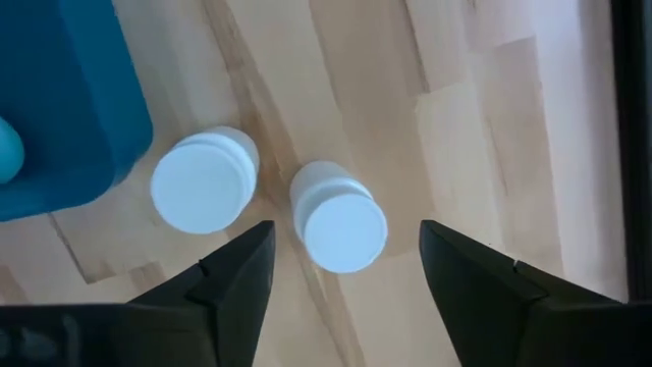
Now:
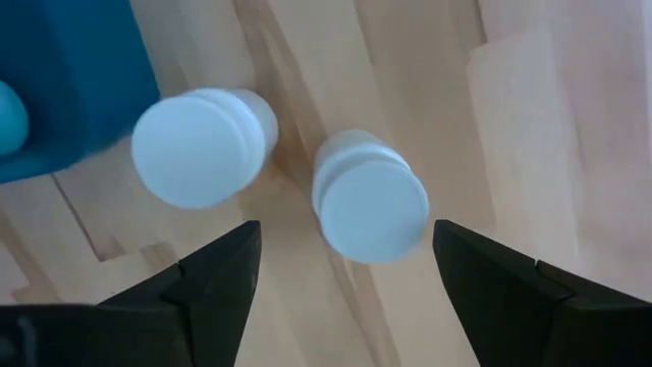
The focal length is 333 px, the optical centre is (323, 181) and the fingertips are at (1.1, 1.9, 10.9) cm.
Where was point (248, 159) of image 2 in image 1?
[246, 192]
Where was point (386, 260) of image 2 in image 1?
[356, 270]
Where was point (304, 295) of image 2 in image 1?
[280, 305]
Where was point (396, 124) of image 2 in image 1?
[358, 155]
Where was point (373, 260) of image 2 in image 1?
[347, 270]
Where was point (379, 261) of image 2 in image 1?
[350, 271]
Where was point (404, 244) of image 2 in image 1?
[369, 257]
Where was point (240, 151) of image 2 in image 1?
[241, 186]
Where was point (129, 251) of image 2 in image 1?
[118, 272]
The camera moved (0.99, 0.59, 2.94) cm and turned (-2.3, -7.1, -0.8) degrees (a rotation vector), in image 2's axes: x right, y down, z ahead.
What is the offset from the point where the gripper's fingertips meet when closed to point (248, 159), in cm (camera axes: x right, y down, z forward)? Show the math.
Same point in image 1: (246, 192)
Lens distortion: small
Without the rotation = (246, 192) rotated by (2.3, 7.1, 0.8) degrees = (288, 178)
Shift in x = 288 - 248 = 40 px
Pixels from centre = 288 - 323 = -35 px
Depth = (focal length * move right - pixels from centre * move ahead) / shift = (333 * 0.99 - (-35) * 2.94) / 40 = (329.67 - (-102.9)) / 40 = 432.57 / 40 = 10.8 cm
Right of the camera = (x - centre x) * depth / focal length = (248 - 323) * 10.8 / 333 = -2.4 cm
Down from the camera = (y - centre y) * depth / focal length = (159 - 181) * 10.8 / 333 = -0.7 cm
Offset = (right, down, depth) - fingertips = (-2.4, -0.7, 10.8) - (1.1, 1.9, 10.9) = (-3.5, -2.6, -0.1) cm
Between the fingers? no
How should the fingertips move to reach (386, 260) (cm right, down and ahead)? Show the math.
Same point in image 1: (356, 270)
Lens distortion: small, but the parallax is too slight for a reliable depth
Depth by eye: about 11.2 cm
Right of the camera = (x - centre x) * depth / focal length = (386 - 323) * 11.2 / 333 = 2.1 cm
Down from the camera = (y - centre y) * depth / focal length = (260 - 181) * 11.2 / 333 = 2.7 cm
Offset = (right, down, depth) - fingertips = (2.1, 2.7, 11.2) - (1.1, 1.9, 10.9) = (1.0, 0.8, 0.3) cm
Between the fingers? yes
